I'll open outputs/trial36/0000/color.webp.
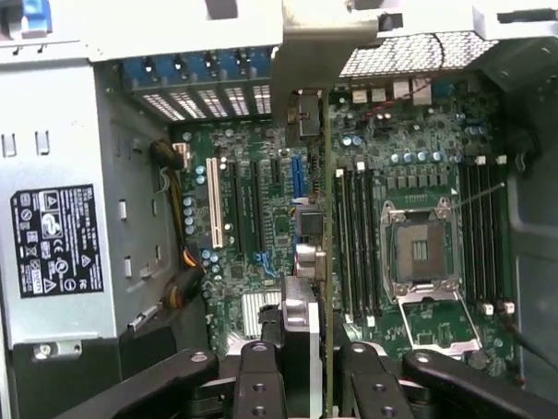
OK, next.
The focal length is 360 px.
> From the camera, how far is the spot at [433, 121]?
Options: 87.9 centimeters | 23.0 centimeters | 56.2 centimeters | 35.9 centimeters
35.9 centimeters
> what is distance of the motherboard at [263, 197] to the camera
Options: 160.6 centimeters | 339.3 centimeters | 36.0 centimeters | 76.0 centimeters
36.0 centimeters
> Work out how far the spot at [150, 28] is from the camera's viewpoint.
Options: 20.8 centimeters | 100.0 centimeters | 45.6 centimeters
20.8 centimeters
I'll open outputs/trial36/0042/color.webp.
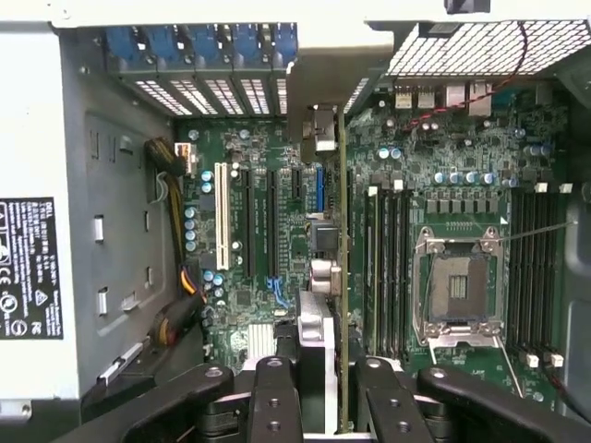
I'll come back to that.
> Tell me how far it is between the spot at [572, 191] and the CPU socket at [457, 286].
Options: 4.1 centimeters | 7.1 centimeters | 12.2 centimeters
12.2 centimeters
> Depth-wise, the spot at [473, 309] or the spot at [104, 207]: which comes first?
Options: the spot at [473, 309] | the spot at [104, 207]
the spot at [104, 207]
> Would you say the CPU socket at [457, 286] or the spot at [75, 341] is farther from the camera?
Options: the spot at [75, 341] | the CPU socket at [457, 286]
the CPU socket at [457, 286]
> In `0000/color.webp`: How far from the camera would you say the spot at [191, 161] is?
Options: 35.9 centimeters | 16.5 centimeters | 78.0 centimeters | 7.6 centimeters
35.9 centimeters
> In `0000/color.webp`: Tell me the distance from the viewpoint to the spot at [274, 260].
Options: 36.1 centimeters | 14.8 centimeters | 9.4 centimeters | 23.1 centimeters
36.1 centimeters
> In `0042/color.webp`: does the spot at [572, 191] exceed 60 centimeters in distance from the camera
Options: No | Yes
No
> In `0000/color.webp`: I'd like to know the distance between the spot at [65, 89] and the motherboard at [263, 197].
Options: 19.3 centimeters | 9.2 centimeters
19.3 centimeters
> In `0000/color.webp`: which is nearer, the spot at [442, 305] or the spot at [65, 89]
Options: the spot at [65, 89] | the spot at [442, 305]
the spot at [65, 89]
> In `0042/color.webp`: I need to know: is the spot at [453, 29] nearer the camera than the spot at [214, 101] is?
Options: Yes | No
Yes
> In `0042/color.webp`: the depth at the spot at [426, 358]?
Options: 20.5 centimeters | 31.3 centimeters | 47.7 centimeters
31.3 centimeters
